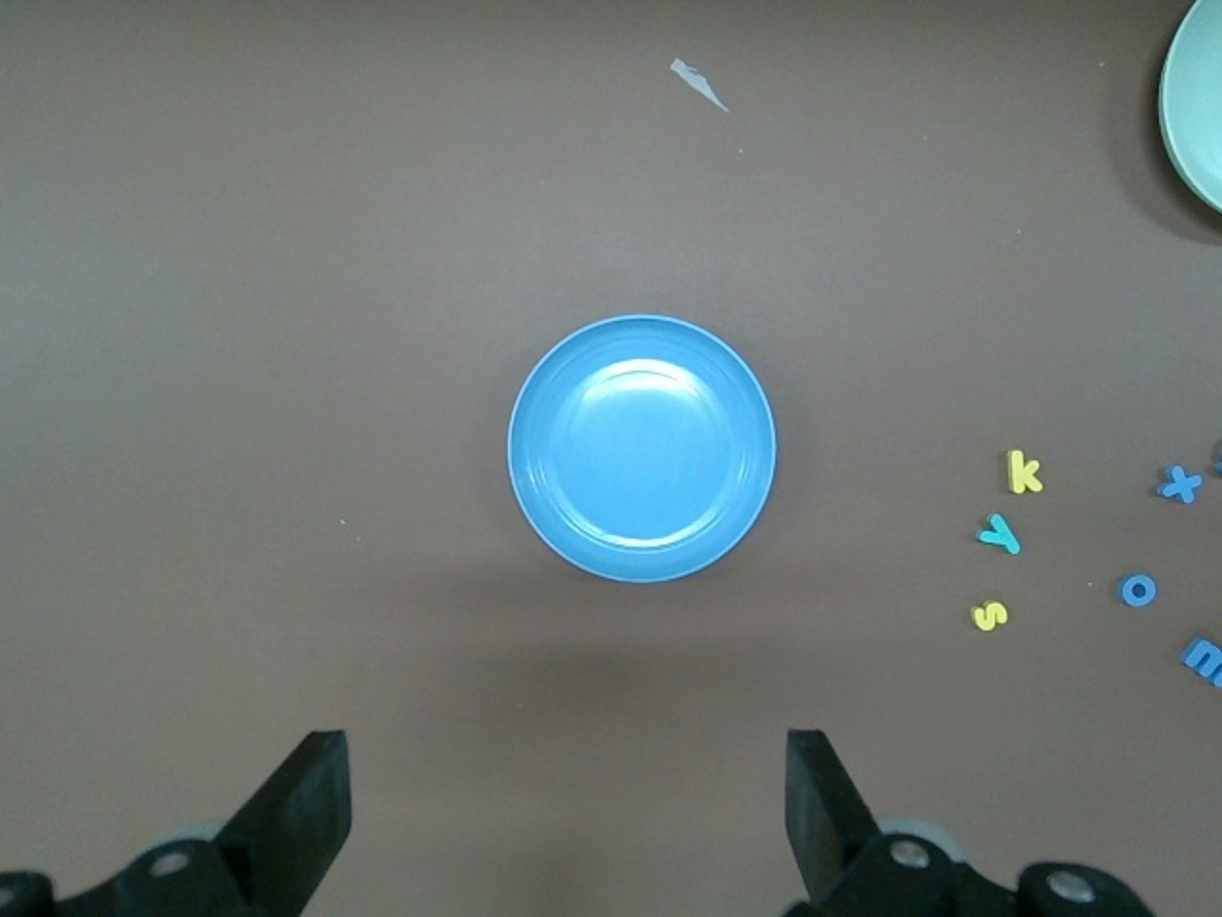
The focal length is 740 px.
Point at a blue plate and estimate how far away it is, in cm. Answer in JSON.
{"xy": [642, 434], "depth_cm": 56.3}
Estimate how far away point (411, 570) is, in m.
0.582
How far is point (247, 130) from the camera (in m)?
0.555
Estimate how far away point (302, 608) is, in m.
0.587
